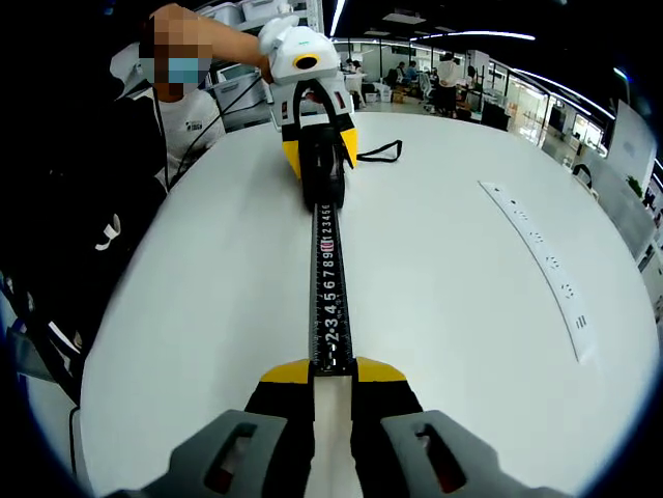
Q1. If you stretched a string from the surface at (305, 376) straight to the surface at (494, 261), how long would it be? In m, please. Number only.
A1. 0.203

Q2. Need the closer of the surface at (444, 204) and the surface at (328, 229) to the camera.
A2. surface at (328, 229)

Q3. Tell me how far into the scene the surface at (305, 376) sits, measured from the camera. In m, please. Number only.
A3. 0.085

Q4. the surface at (494, 261) further than 0.39 m from cam
(yes/no)
A4. no

Q5. Of the two, the surface at (392, 248) and the surface at (206, 312), which is closest to the camera?
A5. surface at (206, 312)

Q6. How far is the surface at (485, 269) from where the picture was taken? In m, please. Number only.
A6. 0.175

Q7. Let me check the distance from the surface at (328, 229) to the surface at (444, 204). In m, please. Number only.
A7. 0.151

